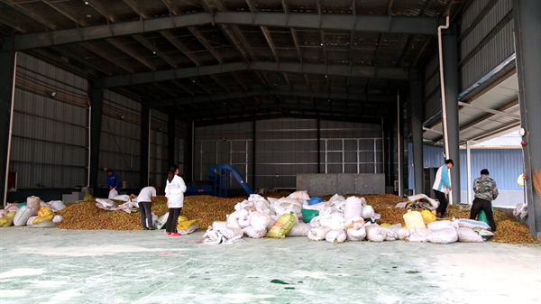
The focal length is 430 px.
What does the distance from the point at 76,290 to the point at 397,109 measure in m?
24.9

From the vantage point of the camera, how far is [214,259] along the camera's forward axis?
649 cm

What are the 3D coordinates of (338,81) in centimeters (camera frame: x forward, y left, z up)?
(2581, -408, 421)

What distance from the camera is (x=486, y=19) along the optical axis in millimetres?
12844

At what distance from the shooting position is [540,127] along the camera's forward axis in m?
8.78

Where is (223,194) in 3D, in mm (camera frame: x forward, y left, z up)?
(28344, 3114, -2788)

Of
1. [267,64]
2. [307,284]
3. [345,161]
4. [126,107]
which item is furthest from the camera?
[345,161]

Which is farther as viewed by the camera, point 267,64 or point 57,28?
point 267,64

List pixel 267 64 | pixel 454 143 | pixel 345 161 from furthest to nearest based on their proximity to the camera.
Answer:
pixel 345 161 > pixel 267 64 > pixel 454 143

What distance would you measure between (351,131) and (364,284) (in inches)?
1250

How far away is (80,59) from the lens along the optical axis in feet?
69.1

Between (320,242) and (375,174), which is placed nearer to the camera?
(320,242)

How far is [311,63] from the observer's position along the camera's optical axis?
22266mm

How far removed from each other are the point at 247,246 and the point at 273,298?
12.3 feet

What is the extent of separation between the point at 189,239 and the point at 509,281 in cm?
605

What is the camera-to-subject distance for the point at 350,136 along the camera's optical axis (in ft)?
118

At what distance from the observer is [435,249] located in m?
7.76

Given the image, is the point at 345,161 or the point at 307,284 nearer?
the point at 307,284

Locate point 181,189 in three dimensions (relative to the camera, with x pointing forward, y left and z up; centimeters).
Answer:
(941, 194, -83)

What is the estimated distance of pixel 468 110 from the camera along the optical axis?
63.0ft

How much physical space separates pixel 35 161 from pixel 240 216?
1416 cm

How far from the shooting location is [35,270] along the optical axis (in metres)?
5.58

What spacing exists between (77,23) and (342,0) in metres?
10.3
